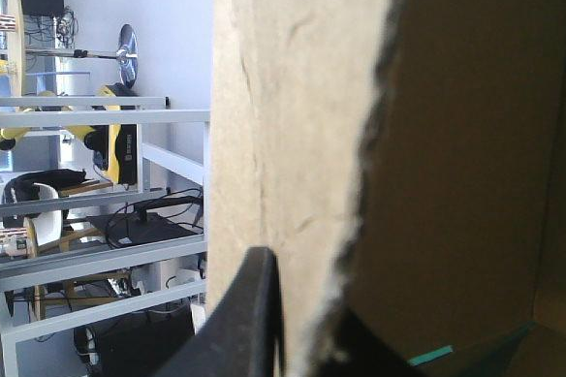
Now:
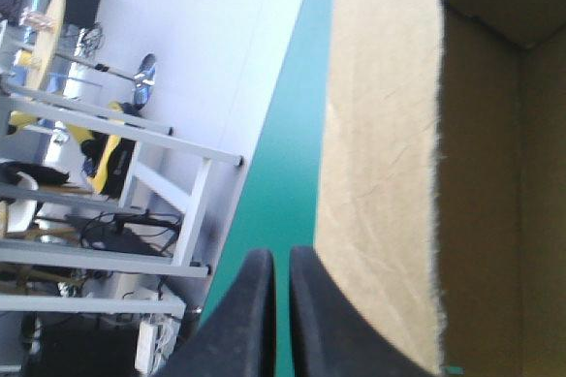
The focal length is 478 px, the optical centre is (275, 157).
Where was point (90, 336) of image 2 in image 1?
[144, 329]
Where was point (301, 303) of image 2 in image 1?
on the gripper
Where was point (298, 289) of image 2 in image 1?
on the gripper
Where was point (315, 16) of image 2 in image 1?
out of view
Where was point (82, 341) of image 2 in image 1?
[138, 336]
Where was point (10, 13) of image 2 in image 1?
out of view
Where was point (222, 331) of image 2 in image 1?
on the gripper
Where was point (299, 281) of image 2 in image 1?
on the gripper
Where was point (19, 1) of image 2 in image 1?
out of view
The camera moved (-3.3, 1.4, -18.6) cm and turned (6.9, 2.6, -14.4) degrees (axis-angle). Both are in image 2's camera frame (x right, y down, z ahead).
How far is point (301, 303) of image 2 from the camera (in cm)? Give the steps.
In image 1: it moves with the camera, so can't triangulate
Depth by eye: about 8.9 cm
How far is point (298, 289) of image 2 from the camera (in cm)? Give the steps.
In image 1: it moves with the camera, so can't triangulate
Depth by eye: about 9.4 cm
